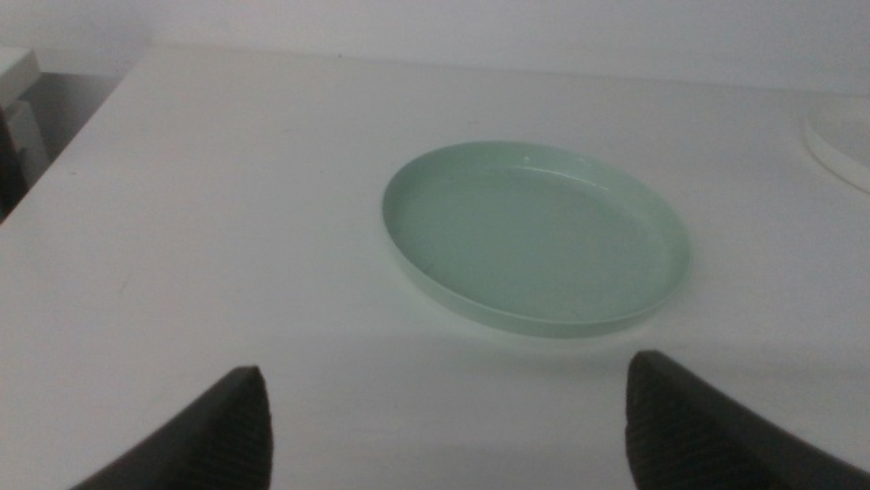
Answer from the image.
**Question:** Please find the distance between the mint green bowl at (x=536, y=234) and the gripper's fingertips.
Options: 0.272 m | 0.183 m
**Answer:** 0.272 m

